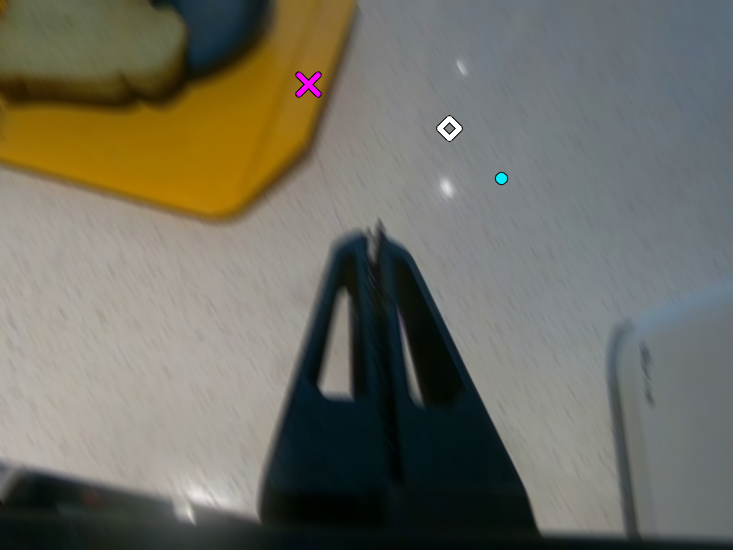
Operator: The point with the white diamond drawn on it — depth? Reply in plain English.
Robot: The point with the white diamond drawn on it sits 14.8in from the camera.
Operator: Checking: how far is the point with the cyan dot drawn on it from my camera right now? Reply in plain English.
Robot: The photo places the point with the cyan dot drawn on it at a depth of 14.4in.
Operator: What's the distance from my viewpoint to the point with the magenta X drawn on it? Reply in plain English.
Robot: Relative to the camera, the point with the magenta X drawn on it sits at a depth of 14.3in.
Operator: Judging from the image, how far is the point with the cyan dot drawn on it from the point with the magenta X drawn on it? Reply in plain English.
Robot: A string stretched from the point with the cyan dot drawn on it to the point with the magenta X drawn on it would measure 6.2in.
